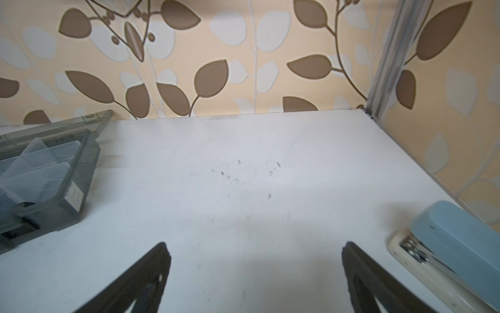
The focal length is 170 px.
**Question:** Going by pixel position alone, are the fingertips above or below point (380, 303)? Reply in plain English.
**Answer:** The fingertips appear above point (380, 303) in the picture.

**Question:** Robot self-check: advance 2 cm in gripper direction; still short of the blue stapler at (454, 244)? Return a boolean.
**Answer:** true

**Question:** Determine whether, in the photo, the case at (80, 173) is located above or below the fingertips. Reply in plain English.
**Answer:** In the photo, the case at (80, 173) is above the fingertips.

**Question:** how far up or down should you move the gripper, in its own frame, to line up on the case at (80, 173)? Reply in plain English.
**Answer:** The up/down offset of the case at (80, 173) from the tool axis, in the gripper frame, is 5.8 cm down.

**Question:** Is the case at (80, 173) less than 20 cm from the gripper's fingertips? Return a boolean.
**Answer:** false

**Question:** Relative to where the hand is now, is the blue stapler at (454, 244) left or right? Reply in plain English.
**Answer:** In this image, the blue stapler at (454, 244) sits on the gripper's right.

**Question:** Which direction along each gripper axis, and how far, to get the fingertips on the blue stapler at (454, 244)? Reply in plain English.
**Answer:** The TCP reaches the blue stapler at (454, 244) after a tool-frame translation of 15.4 cm to the right, 3.1 cm down and 3.0 cm forward.

